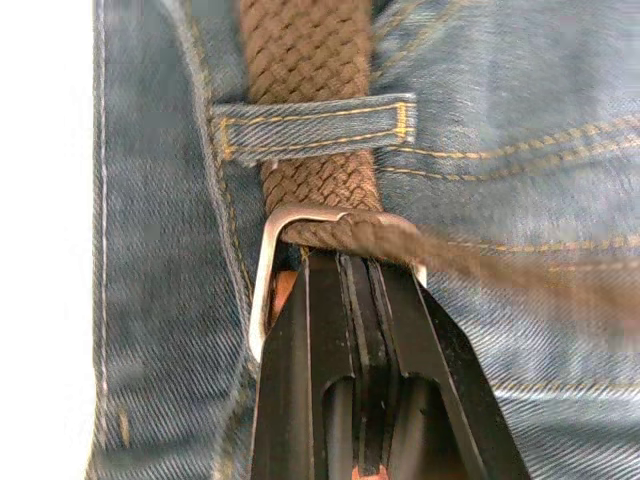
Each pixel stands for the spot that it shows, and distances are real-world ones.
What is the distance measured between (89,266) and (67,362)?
0.028 m

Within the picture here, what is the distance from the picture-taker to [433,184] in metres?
0.112

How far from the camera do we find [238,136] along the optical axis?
0.102 meters

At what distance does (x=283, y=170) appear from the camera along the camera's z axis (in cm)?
10.3

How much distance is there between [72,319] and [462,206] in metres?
0.118

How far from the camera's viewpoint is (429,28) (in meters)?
0.110

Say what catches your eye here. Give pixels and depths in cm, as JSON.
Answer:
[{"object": "buckle", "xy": [275, 263], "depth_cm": 9.7}]

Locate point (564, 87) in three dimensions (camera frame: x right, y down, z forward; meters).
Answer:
(0.074, -0.045, 0.119)

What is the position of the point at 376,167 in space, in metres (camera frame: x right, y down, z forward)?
(0.016, -0.019, 0.108)

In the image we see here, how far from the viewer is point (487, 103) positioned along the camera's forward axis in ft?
0.379

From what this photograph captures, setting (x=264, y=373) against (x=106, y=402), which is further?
(x=106, y=402)

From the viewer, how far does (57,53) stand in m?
0.121

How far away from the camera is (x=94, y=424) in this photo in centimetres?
11.3

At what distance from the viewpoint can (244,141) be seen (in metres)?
0.102

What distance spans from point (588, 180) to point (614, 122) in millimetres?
20

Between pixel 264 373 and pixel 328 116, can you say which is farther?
pixel 328 116
